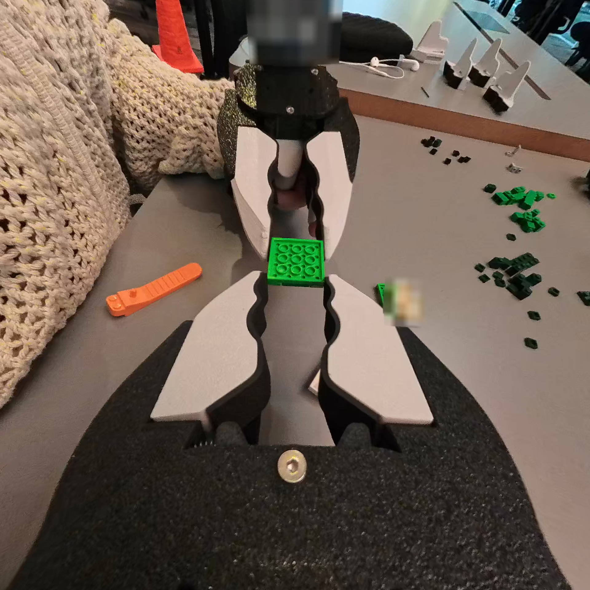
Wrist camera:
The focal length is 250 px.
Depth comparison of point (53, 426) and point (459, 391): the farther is point (53, 426).
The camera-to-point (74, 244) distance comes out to 6.5 inches.
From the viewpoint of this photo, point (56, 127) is 6.0 inches away.
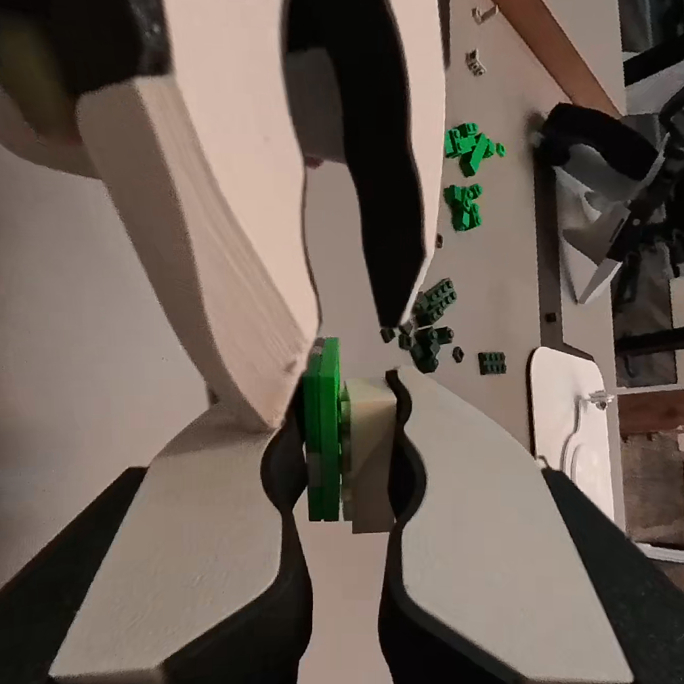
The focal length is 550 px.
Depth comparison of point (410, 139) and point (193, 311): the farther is point (410, 139).
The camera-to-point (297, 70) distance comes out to 5.2 inches.
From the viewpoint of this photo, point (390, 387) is 4.8 inches away.
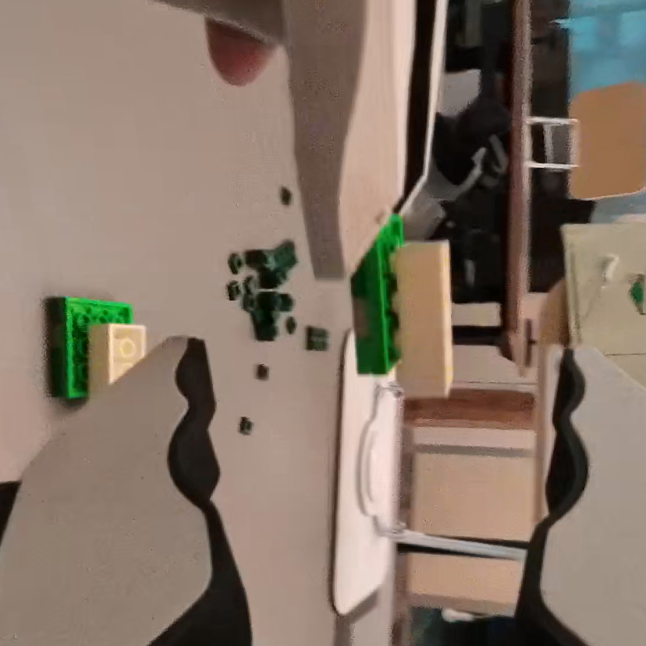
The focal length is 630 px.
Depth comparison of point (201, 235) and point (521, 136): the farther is point (521, 136).
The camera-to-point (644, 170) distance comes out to 71.7 inches.
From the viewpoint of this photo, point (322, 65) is 3.9 inches away.
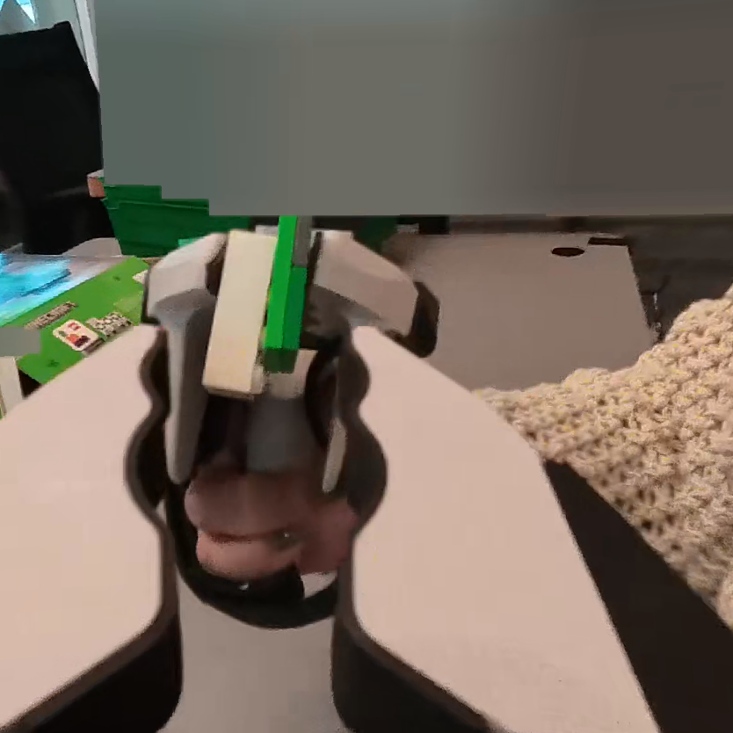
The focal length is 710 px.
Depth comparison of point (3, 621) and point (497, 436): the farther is point (497, 436).
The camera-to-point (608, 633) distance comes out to 3.0 inches.
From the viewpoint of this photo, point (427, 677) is 2.7 inches away.
